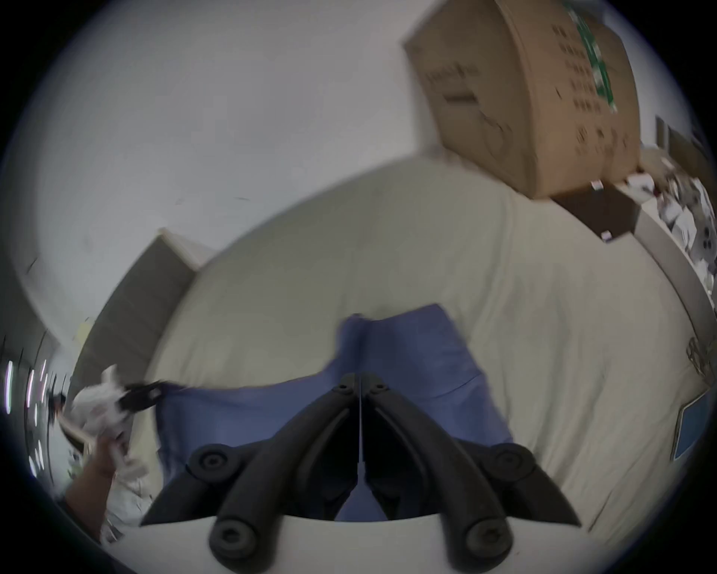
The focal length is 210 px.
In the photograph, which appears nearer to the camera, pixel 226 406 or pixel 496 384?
pixel 496 384

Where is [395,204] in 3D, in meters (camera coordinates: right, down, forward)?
(0.087, -0.192, 0.465)

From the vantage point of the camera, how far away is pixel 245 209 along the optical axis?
0.903m

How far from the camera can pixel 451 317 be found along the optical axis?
24.1cm

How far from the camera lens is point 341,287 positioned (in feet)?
1.173

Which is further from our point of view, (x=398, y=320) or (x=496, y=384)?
(x=398, y=320)

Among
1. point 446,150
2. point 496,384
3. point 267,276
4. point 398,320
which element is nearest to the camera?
point 496,384

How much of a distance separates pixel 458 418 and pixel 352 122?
0.941 meters

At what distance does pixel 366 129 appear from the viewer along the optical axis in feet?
2.297

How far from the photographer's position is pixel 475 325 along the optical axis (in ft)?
0.723

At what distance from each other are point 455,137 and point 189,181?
1159 millimetres

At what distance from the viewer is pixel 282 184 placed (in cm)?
84.2

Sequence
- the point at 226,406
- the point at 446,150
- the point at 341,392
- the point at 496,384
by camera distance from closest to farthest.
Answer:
the point at 341,392
the point at 496,384
the point at 226,406
the point at 446,150

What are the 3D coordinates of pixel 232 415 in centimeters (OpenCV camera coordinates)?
(-21.6, 21.9, 27.8)

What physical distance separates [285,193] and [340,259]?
66.6 centimetres

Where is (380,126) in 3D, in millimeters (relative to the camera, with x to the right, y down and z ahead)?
(89, -647, 693)

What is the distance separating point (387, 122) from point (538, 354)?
900 mm

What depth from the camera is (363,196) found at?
56.6 centimetres

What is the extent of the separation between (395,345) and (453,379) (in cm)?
7.8

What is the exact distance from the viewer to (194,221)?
2.920ft

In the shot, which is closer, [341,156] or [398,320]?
[398,320]

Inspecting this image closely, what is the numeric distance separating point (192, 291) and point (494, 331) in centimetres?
115.5

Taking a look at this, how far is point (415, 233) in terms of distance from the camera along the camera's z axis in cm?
36.8
